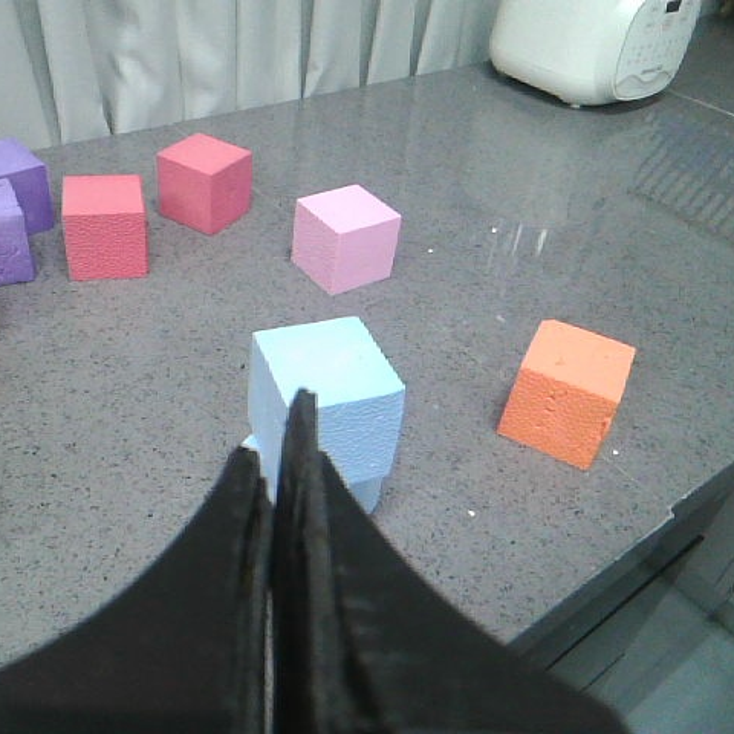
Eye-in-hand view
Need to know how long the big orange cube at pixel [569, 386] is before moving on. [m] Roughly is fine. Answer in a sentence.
The physical length of the big orange cube at pixel [569, 386] comes to roughly 0.08 m.

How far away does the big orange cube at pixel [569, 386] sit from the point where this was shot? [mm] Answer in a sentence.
The distance from the camera to the big orange cube at pixel [569, 386] is 447 mm.

